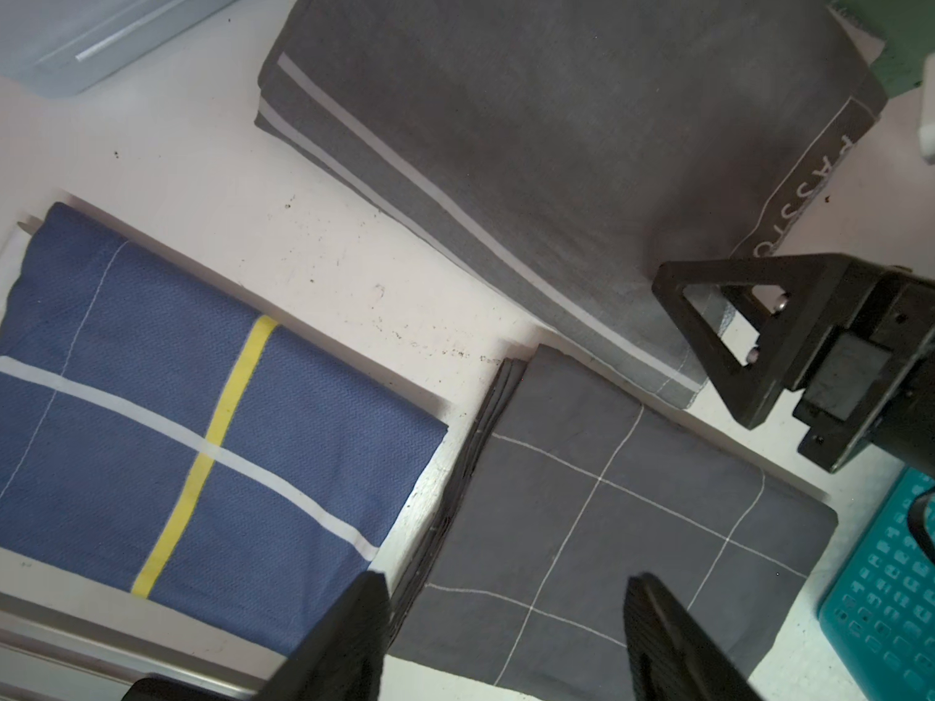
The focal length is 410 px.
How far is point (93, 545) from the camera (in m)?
0.219
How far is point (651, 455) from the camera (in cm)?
26.3
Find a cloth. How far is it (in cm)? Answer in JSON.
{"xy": [168, 452], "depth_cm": 21.9}
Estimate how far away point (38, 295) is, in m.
0.193
